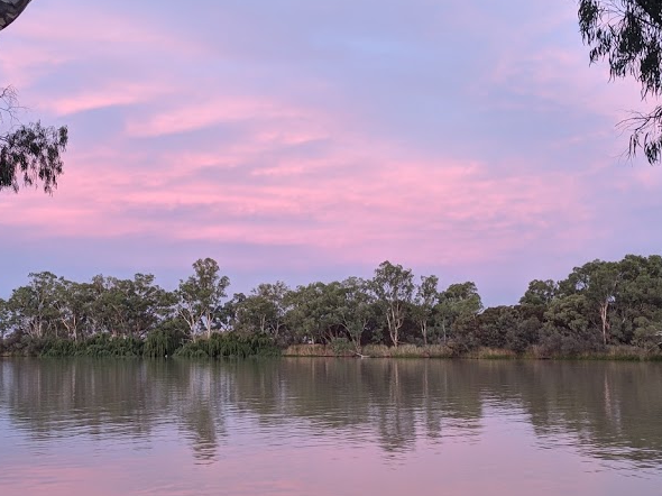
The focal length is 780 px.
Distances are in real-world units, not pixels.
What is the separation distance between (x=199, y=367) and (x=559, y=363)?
58.9ft

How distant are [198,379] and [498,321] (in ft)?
73.8

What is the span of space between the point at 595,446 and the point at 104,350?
4665 centimetres

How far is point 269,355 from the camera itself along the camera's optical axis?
52.9 m

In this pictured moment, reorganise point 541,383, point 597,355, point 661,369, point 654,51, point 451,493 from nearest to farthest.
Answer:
point 654,51, point 451,493, point 541,383, point 661,369, point 597,355

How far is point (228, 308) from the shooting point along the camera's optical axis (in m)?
58.6

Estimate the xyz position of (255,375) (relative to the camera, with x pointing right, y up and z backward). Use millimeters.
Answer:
(-3182, -5324, -32291)

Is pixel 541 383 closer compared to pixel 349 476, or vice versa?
pixel 349 476

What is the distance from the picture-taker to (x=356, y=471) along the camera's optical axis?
1072cm

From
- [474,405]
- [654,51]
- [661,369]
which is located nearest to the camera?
[654,51]

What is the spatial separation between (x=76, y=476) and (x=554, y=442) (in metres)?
8.06

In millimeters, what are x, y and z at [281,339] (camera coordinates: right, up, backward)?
(-3796, -6888, -58302)

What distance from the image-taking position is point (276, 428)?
49.8 feet

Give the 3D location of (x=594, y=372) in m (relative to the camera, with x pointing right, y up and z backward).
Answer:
(10.44, -4.97, -31.92)

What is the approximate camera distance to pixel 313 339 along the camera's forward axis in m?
57.8

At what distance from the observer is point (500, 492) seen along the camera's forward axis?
32.4 ft

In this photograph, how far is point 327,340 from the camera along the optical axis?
188 feet

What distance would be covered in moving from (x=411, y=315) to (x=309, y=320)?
7.29 meters

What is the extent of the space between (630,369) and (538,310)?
13.2 meters

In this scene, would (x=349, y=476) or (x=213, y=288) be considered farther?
(x=213, y=288)

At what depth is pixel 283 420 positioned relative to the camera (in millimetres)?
16443

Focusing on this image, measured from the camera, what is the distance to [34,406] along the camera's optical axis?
63.4ft
